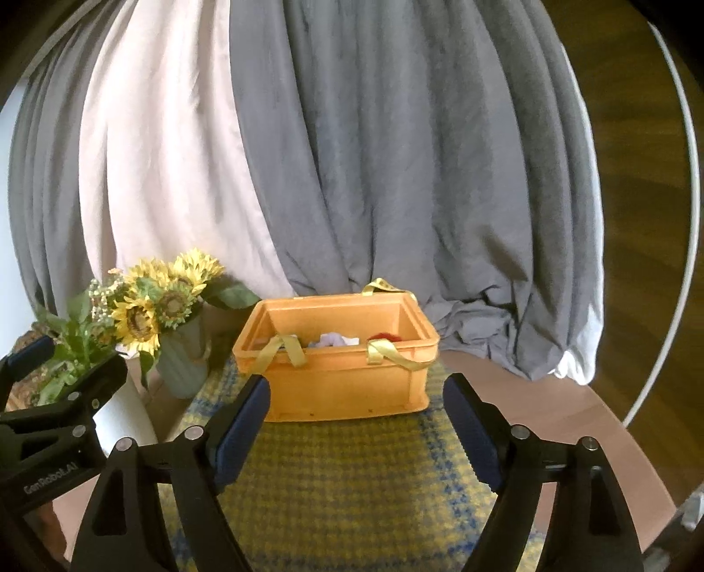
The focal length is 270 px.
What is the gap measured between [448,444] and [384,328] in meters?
0.261

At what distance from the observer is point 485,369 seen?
514 mm

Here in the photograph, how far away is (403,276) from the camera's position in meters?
0.523

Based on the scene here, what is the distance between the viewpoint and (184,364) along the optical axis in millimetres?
407

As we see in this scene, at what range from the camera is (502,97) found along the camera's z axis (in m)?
0.312

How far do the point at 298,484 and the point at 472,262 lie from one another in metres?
0.502

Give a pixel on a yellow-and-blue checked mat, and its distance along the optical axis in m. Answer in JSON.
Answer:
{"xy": [343, 480], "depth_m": 0.304}

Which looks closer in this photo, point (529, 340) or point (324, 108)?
point (324, 108)

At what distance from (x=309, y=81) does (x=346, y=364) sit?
0.476 metres

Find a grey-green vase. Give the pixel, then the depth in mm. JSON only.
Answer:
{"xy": [183, 361], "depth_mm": 402}

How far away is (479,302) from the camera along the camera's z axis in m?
0.578

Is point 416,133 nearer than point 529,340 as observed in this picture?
Yes

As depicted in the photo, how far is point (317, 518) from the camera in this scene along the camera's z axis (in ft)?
0.816

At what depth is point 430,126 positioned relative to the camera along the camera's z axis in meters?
0.408

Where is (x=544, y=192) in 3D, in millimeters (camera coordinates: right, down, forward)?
(321, -188, 351)

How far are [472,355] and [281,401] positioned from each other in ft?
1.366

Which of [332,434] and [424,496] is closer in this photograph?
[424,496]

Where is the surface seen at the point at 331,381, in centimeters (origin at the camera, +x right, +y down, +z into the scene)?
(-3.4, 11.4, 38.1)

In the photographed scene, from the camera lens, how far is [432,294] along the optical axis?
0.579m
